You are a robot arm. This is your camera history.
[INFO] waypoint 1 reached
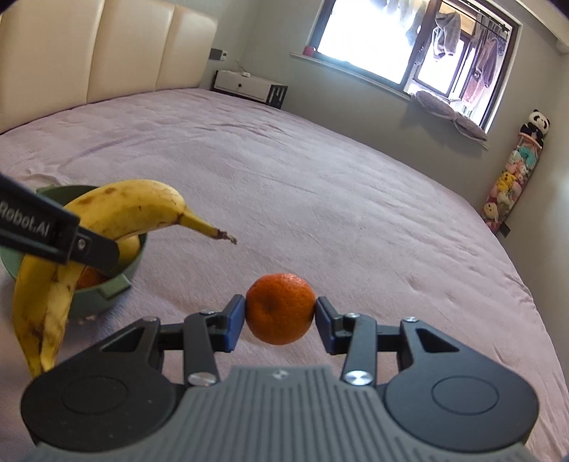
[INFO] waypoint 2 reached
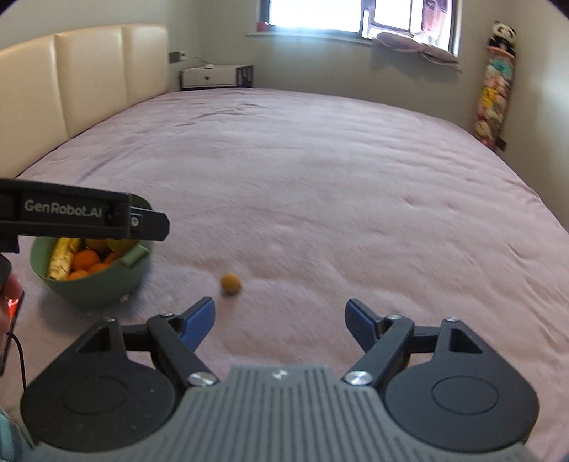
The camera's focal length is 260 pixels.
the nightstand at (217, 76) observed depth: 168 cm
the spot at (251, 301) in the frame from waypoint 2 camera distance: 31 cm
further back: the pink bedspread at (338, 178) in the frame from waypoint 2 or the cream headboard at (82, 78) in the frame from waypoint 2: The cream headboard
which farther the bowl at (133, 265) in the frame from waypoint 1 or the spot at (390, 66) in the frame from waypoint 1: The spot at (390, 66) in the frame from waypoint 1
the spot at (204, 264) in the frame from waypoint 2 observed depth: 35 cm
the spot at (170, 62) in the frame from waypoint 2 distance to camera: 154 cm
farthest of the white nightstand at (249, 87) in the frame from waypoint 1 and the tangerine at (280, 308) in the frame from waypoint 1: The white nightstand
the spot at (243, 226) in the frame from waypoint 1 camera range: 46 cm
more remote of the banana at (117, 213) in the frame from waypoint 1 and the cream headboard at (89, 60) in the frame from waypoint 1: The cream headboard
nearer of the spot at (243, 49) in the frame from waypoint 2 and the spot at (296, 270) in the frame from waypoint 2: The spot at (296, 270) in the frame from waypoint 2
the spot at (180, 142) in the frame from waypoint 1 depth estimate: 69 cm
